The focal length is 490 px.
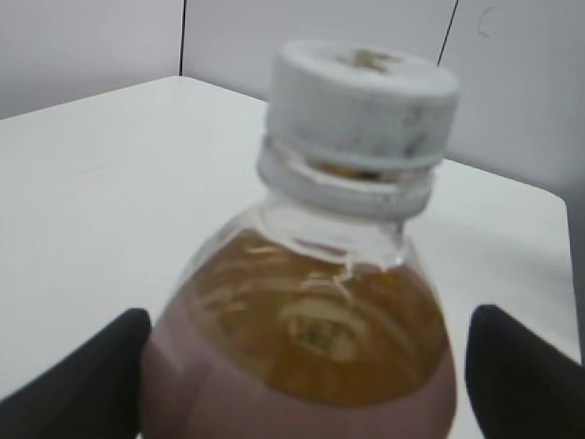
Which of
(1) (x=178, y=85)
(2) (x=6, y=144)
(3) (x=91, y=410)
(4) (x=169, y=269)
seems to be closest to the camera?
(3) (x=91, y=410)

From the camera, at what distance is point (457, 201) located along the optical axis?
0.521m

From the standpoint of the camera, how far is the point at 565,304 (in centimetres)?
39.8

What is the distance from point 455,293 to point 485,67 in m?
0.319

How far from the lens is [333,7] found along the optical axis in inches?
24.38

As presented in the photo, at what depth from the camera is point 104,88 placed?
2.177 ft

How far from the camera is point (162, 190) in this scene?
43.8cm

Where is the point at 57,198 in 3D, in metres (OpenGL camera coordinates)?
(-0.186, 0.017, -0.398)

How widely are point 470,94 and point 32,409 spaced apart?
60.0 cm

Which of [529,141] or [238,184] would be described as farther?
[529,141]

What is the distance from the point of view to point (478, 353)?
0.373 feet

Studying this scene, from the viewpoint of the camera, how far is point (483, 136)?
60.4 cm

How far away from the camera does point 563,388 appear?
83 millimetres

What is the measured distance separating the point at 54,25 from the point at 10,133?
16.8 cm

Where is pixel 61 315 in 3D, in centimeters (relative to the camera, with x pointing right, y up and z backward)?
(-13.4, -5.6, -29.5)

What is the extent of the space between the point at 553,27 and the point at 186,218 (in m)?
0.441

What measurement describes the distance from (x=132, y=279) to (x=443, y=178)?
0.375 m

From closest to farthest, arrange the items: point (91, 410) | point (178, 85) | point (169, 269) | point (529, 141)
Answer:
point (91, 410), point (169, 269), point (529, 141), point (178, 85)

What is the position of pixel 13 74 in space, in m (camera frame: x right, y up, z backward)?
(-0.310, 0.162, -0.553)

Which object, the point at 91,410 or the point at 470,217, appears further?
the point at 470,217

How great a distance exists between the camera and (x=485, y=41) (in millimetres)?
563

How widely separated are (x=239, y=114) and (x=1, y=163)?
0.289m

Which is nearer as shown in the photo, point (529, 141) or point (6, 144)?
point (6, 144)
